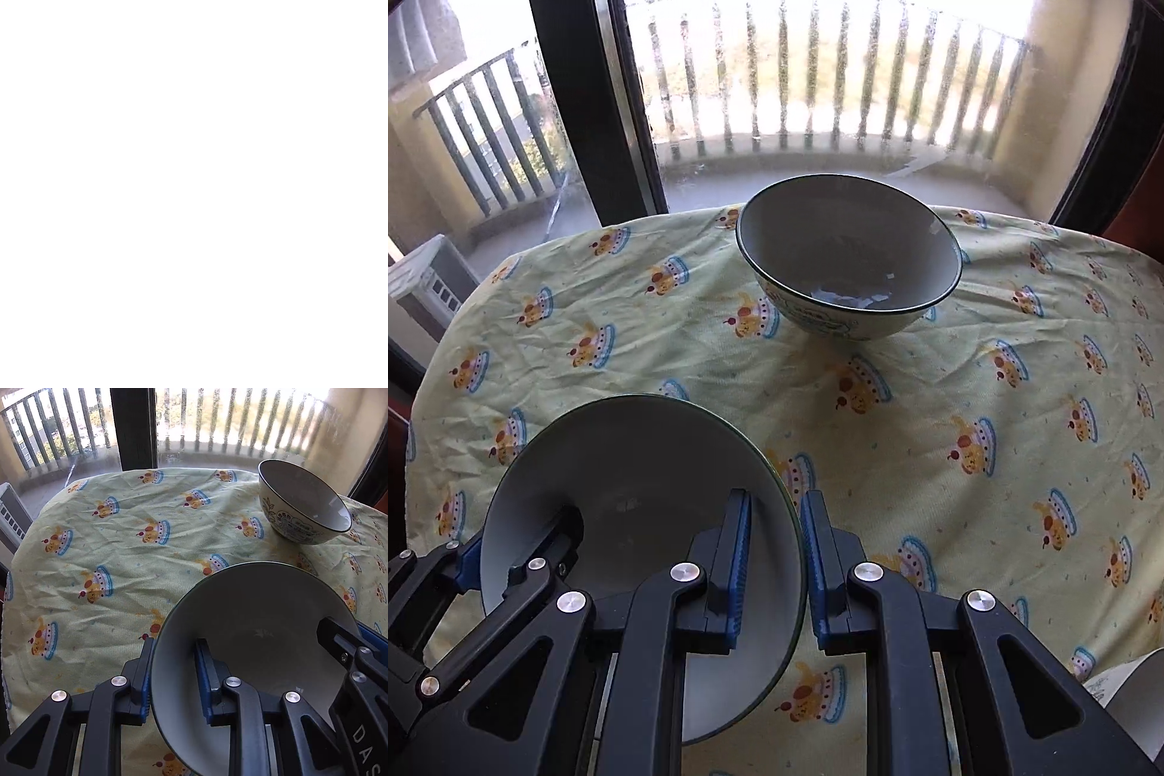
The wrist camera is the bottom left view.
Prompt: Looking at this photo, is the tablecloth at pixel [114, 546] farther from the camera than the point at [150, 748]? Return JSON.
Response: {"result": true}

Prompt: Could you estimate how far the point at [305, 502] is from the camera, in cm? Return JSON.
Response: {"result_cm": 22.0}

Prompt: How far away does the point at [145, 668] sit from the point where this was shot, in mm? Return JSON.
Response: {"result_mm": 81}

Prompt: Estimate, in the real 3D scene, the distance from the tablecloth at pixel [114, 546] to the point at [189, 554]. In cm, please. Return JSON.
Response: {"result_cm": 7.9}

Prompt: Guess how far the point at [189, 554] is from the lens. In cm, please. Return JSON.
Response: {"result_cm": 20.0}

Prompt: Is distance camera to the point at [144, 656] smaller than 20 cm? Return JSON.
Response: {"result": true}

